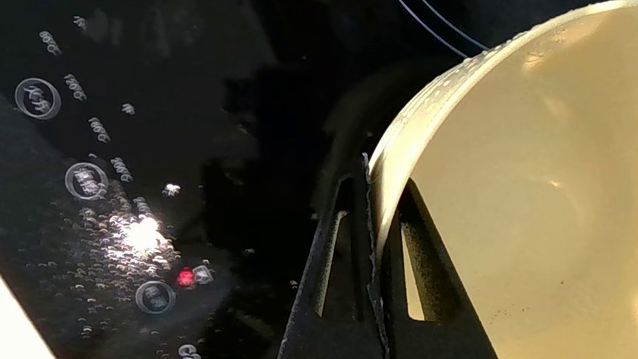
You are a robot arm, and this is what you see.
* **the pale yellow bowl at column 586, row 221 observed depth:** 184mm
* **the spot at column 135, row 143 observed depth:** 176mm
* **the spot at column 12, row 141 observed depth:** 171mm
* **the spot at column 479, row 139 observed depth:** 174mm
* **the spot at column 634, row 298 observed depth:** 175mm
